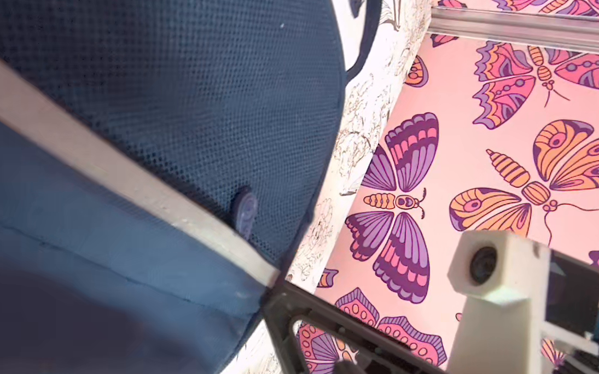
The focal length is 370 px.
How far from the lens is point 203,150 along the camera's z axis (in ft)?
0.351

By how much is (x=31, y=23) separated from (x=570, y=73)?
2.775 ft

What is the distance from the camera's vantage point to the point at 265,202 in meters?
0.151

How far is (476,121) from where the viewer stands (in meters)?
0.767

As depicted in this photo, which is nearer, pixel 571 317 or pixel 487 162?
pixel 571 317

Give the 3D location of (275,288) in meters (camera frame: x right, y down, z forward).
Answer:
(-0.013, 0.045, 0.179)

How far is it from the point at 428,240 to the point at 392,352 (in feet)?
1.930

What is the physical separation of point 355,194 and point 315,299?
1.797ft

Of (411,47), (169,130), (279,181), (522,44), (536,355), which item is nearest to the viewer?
(169,130)

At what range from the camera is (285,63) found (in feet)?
0.437

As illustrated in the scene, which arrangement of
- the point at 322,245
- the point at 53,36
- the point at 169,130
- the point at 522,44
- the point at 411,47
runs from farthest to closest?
the point at 522,44 → the point at 411,47 → the point at 322,245 → the point at 169,130 → the point at 53,36

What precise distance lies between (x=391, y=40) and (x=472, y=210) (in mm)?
319

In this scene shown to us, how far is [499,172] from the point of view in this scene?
2.414 ft

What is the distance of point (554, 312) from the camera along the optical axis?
0.197m

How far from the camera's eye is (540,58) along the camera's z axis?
762 mm

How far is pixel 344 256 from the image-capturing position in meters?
0.769

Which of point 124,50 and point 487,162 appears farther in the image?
point 487,162

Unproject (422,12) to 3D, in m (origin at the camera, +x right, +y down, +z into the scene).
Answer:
(0.195, -0.277, 0.690)

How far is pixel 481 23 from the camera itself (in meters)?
0.776

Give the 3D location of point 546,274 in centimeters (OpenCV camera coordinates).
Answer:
(10.3, 3.5, 19.9)

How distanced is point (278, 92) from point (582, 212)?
2.284 ft

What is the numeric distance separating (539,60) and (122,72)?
82.9 cm

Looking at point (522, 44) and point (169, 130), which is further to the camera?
point (522, 44)
